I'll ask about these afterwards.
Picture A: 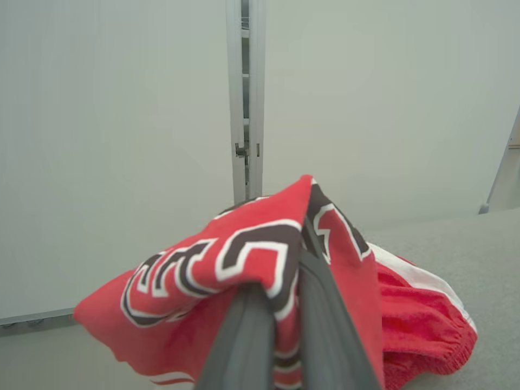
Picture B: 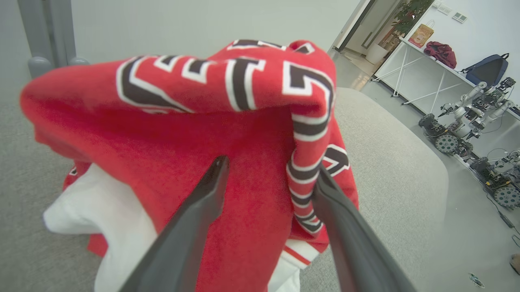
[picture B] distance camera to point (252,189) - 10.8 cm.
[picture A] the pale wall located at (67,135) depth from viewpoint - 58.7 cm.
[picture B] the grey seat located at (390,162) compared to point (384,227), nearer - Point (384,227).
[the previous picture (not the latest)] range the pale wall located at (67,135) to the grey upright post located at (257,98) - 43.0 cm.
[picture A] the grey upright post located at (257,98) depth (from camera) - 65.6 cm.
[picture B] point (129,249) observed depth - 9.9 cm.
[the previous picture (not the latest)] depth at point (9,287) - 68.2 cm.
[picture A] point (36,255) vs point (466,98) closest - Point (36,255).
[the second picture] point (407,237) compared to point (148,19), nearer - Point (407,237).
